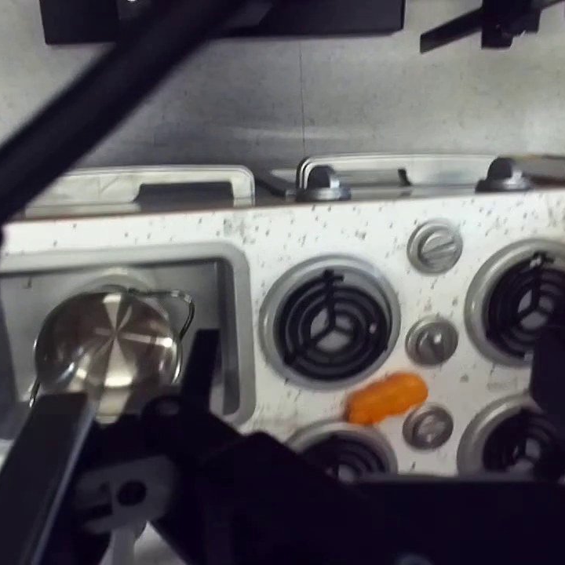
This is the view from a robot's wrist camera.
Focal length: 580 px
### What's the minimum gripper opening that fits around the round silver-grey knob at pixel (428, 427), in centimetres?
5.2

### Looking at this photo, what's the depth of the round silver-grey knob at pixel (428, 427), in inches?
22.9

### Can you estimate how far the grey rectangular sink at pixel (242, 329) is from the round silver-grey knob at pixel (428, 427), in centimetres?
21.8

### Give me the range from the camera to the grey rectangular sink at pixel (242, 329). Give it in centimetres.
52.6

